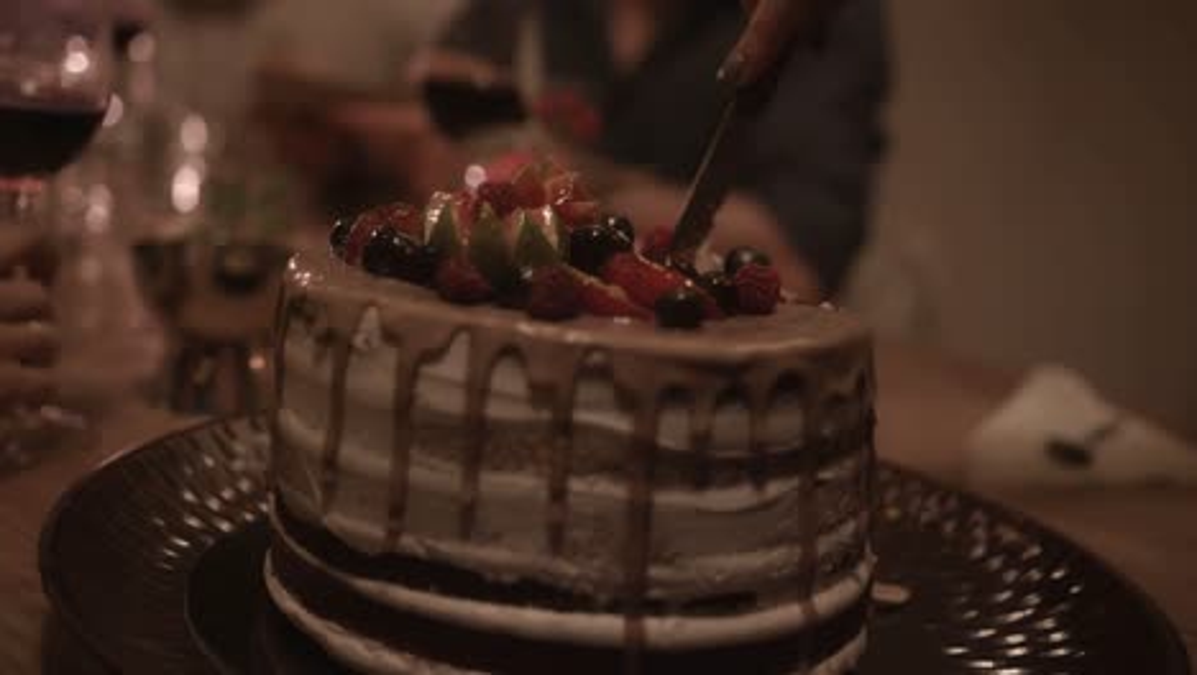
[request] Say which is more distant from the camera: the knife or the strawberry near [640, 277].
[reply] The knife.
